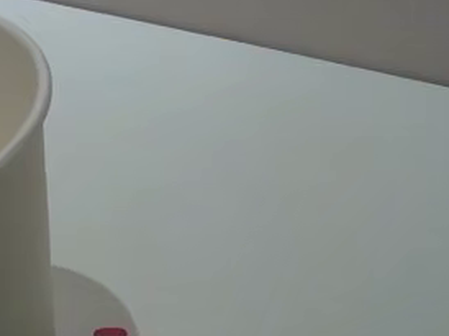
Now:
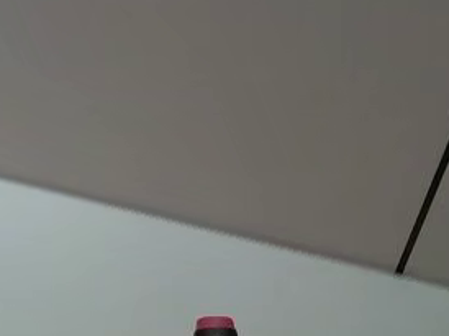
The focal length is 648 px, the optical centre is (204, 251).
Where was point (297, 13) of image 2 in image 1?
out of view
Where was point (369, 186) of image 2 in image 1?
out of view
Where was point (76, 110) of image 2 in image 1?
out of view
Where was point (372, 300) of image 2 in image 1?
out of view
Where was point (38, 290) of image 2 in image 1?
[179, 129]
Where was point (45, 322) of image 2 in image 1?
[187, 159]
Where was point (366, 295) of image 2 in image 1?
out of view
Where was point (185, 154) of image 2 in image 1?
out of view
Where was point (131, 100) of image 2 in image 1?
out of view
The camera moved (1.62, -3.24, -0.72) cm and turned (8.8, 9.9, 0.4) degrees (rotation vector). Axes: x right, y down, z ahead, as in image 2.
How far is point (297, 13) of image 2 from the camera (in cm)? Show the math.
Match in image 1: out of view, so can't triangulate
Depth by eye ≈ 31.7 cm
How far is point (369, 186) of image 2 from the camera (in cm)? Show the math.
Match in image 1: out of view, so can't triangulate
Depth by eye ≈ 36.4 cm
